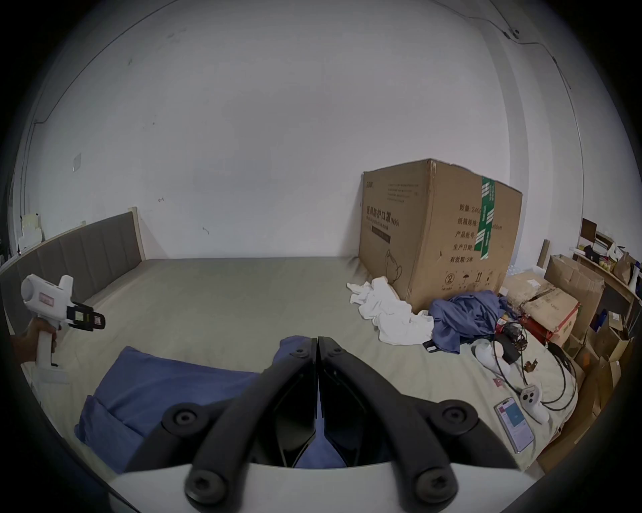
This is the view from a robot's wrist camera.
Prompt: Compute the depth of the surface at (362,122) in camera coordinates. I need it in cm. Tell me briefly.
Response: Around 87.5 centimeters.

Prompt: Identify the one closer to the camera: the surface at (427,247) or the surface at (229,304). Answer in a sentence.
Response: The surface at (427,247) is closer to the camera.

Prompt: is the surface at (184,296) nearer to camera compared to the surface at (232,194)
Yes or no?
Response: Yes

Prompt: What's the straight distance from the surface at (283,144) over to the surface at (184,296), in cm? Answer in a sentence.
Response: It's about 88.5 centimeters.

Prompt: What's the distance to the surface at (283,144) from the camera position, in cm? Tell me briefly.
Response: Roughly 89.5 centimeters from the viewpoint.

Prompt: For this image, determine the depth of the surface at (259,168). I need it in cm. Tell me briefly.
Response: Maybe 93.0 centimeters.

